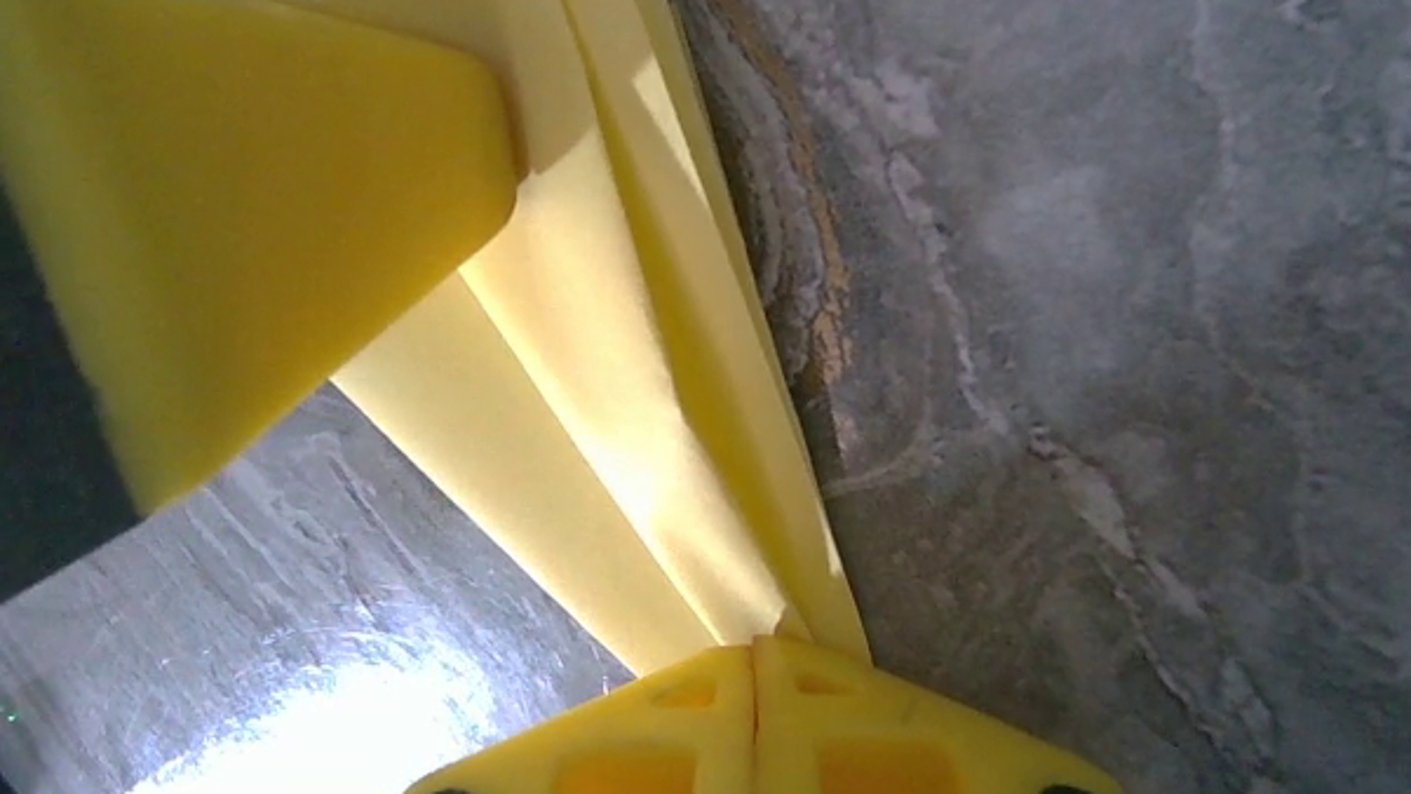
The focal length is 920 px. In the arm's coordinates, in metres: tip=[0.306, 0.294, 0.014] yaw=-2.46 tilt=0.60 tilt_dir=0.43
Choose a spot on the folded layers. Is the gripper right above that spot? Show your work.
Folded layers: pixel (630, 365)
Spot straight below the gripper: (769, 679)
Gap right in the image: about -0.012 m
Gap up in the image: about 0.034 m
Image right, in the arm's axes = (cos(yaw), sin(yaw)) = (cos(-2.46), sin(-2.46)) = (-0.777, -0.630)
Image up, in the arm's axes = (-sin(yaw), cos(yaw)) = (0.630, -0.777)
Move = gap right * image right + gap up * image up = -0.012 * (-0.777, -0.630) + 0.034 * (0.630, -0.777) = (0.031, -0.019) m
Goal = tip + move = (0.306, 0.294) + (0.031, -0.019) = (0.337, 0.275) m
Length of the move = sqrt(0.031^2 + (-0.019)^2) = 0.036 m
Lined up (within 0.02 m)? 0.036 >= 0.02, so no
